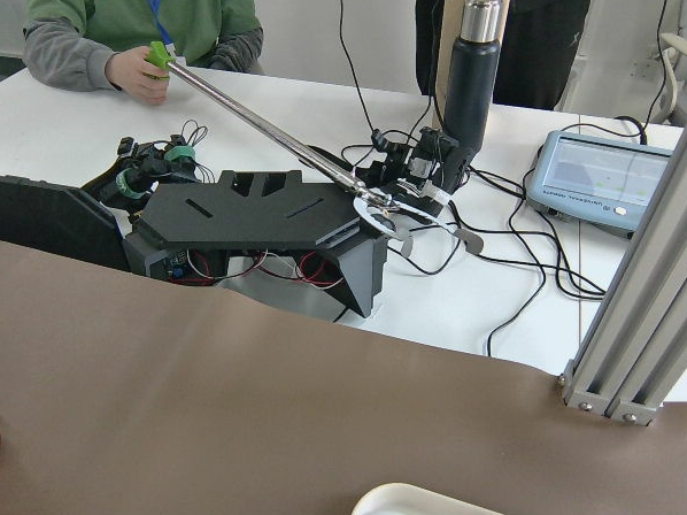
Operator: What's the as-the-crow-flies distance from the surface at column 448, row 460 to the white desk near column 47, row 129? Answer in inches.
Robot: I get 37.7 inches.
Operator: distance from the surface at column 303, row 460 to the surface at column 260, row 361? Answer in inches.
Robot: My estimate is 4.0 inches.
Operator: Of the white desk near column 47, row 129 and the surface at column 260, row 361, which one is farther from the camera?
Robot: The more distant is the white desk near column 47, row 129.
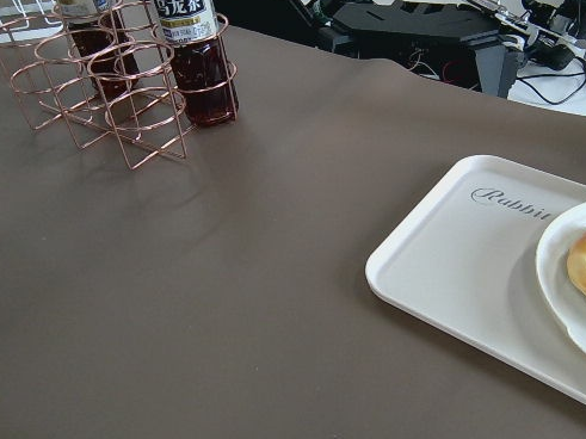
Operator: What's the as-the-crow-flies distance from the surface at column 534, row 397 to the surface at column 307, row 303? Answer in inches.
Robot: I get 7.2 inches.
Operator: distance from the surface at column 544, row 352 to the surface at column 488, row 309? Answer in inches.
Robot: My estimate is 2.0 inches.
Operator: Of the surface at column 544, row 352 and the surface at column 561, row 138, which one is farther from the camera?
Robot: The more distant is the surface at column 561, row 138.
